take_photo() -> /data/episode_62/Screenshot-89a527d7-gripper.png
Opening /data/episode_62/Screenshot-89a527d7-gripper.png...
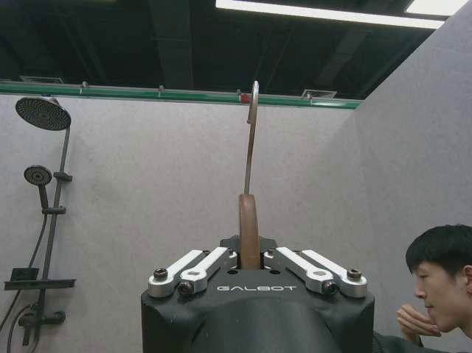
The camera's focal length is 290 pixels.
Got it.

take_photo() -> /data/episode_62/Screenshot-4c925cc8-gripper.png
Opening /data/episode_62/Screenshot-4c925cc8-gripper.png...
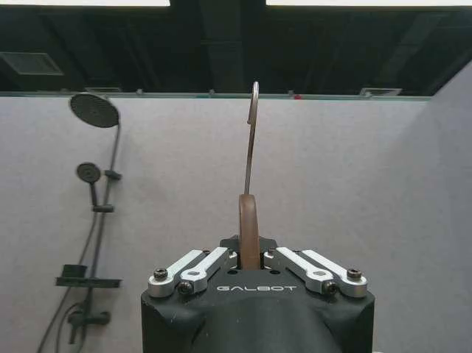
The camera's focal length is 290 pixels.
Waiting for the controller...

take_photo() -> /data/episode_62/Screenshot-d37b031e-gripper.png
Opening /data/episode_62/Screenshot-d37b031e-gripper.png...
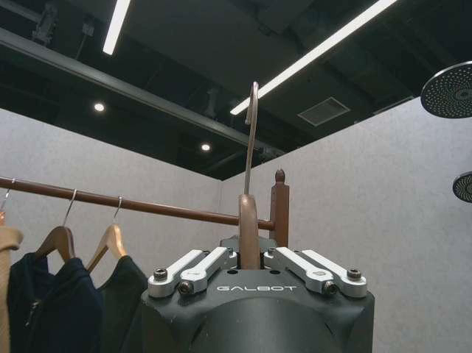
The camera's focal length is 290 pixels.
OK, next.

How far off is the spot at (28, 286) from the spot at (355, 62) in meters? About 3.61 metres.
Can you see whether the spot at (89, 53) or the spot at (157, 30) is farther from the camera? The spot at (89, 53).
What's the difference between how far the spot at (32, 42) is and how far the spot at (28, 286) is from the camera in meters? About 2.76 metres.
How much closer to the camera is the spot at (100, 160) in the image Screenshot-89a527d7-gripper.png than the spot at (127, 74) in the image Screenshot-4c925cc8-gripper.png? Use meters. 2.90 metres.
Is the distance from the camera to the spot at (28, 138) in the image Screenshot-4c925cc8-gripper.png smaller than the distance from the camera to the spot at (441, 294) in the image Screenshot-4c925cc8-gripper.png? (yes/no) No.
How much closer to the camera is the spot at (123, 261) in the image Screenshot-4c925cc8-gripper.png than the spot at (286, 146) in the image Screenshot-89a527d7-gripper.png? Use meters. 0.39 metres.
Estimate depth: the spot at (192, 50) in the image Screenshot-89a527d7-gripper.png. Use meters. About 4.18 metres.
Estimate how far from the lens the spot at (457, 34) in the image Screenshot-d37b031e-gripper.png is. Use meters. About 3.24 metres.
